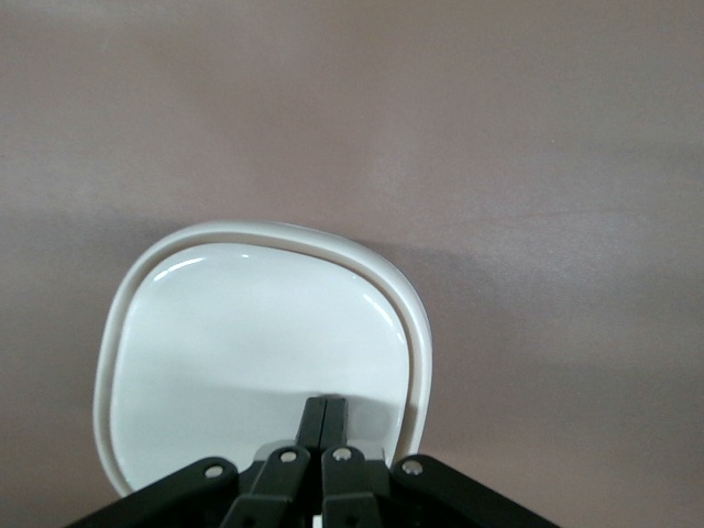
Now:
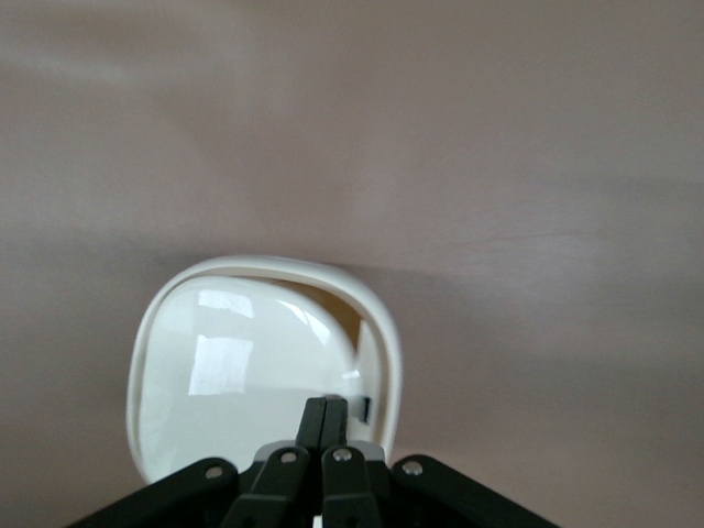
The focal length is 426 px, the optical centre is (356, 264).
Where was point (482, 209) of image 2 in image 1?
[517, 179]
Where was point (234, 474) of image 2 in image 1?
on the gripper
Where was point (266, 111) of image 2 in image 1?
[268, 57]
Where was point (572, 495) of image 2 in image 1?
[607, 506]
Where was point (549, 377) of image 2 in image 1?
[586, 374]
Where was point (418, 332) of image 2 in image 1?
[440, 320]
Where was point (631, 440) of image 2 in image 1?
[677, 446]
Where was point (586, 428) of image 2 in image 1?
[626, 431]
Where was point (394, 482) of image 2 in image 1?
on the gripper
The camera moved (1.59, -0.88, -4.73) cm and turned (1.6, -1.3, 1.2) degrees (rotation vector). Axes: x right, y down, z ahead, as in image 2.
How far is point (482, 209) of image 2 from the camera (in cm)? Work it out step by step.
In image 1: (517, 179)
Lens distortion: small
Corrected for the turn = (517, 179) rotated by (-1.6, 1.3, -1.2) degrees = (526, 187)
Disparity in x = 526 - 482 = 44 px
Pixels from centre = 526 - 356 = 170 px
Depth = (focal length * move right - pixels from centre * move ahead) / disparity = (426 * 1.59 - 170 * (-4.73)) / 44 = (677.34 - (-804.1)) / 44 = 1481.44 / 44 = 33.7 cm
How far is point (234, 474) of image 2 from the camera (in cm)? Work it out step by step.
In image 1: it moves with the camera, so can't triangulate
Depth ~ 10.6 cm
